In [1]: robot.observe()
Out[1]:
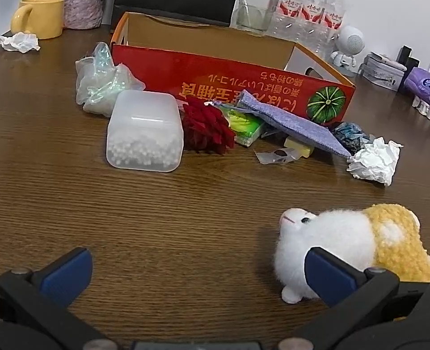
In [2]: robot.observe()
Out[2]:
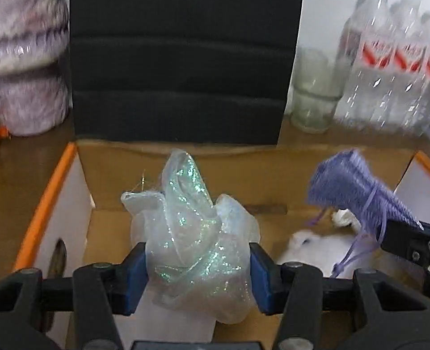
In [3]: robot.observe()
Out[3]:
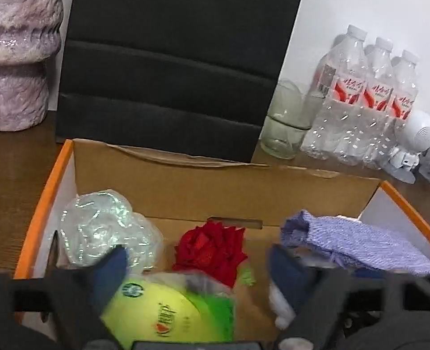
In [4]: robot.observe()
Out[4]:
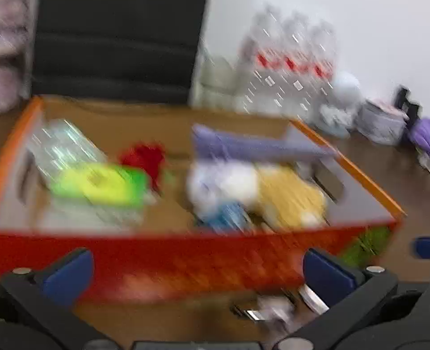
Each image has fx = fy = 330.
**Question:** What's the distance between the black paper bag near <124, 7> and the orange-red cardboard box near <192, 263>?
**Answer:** Approx. 15.1 inches.

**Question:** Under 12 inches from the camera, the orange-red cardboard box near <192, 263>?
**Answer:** Yes.

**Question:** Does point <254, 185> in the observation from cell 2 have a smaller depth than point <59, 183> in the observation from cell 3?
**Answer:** No.

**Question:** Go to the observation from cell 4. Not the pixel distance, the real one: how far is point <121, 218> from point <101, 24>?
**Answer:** Approx. 13.2 inches.

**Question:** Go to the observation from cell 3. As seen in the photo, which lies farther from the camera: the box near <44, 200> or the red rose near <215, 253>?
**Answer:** The red rose.

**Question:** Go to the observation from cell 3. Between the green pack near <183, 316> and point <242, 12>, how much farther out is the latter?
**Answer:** Approx. 7.5 inches.

